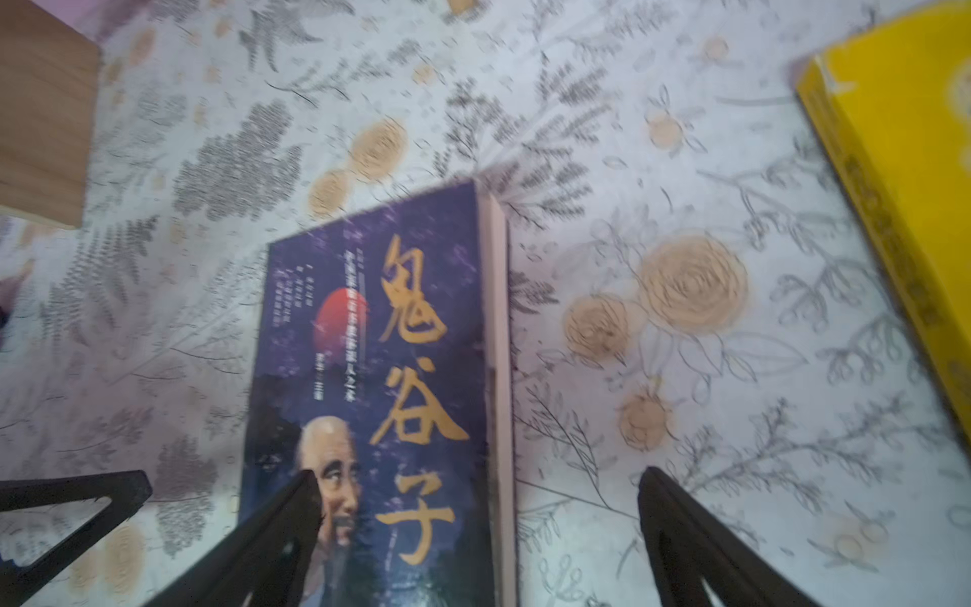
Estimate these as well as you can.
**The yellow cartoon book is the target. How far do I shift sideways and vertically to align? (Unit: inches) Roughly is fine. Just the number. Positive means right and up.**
[+6, +4]

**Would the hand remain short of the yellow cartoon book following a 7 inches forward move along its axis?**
No.

